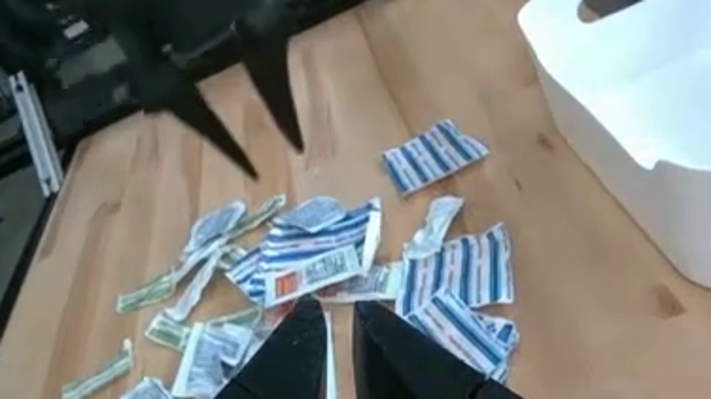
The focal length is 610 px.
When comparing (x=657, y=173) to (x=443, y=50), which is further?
(x=443, y=50)

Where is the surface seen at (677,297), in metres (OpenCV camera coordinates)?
(0.147, 0.046, 0.297)

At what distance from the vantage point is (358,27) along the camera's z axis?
0.67 metres

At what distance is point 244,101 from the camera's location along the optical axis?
0.64 meters

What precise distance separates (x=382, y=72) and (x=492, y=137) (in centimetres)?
16.9

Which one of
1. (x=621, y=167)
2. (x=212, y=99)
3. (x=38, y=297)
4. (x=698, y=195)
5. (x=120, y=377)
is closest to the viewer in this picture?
(x=698, y=195)

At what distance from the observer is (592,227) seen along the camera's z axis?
34.6 centimetres

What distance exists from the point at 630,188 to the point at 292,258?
0.658 feet

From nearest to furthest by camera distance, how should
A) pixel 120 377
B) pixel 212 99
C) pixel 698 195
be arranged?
pixel 698 195 < pixel 120 377 < pixel 212 99

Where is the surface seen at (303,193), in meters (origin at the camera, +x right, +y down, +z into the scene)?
(-0.041, -0.004, 0.473)

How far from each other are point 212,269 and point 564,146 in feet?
0.82

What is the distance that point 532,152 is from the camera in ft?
1.35

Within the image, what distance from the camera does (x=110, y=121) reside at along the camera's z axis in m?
0.75

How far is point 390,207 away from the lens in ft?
1.38

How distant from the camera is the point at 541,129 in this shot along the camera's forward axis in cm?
42.5

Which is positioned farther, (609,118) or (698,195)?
(609,118)

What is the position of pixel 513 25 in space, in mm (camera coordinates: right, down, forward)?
(132, -147, 547)

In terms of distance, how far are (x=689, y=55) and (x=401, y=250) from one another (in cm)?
22.3

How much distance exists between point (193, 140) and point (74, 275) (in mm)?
184

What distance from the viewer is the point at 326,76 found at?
0.61m

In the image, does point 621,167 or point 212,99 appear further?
point 212,99

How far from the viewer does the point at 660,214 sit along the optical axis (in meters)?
0.29

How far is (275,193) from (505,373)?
0.25 m
